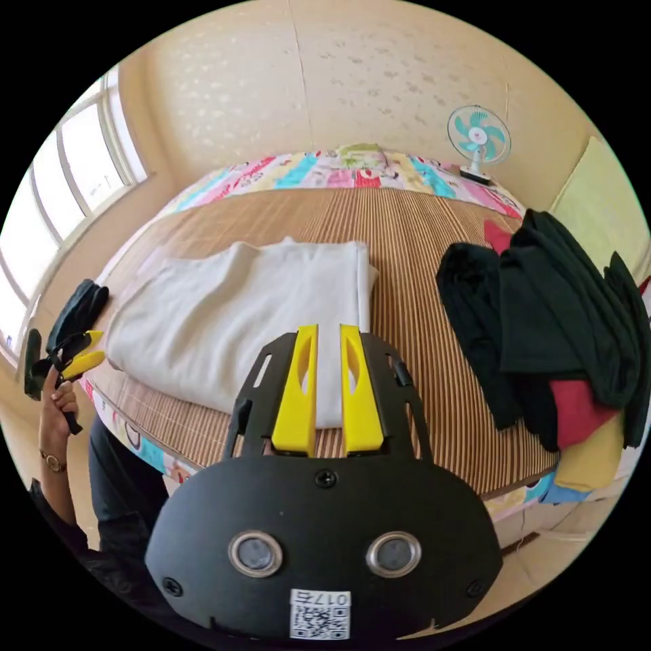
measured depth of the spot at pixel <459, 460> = 17 cm.
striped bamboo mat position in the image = <407, 230>
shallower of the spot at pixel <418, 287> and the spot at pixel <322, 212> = The spot at pixel <418, 287>.
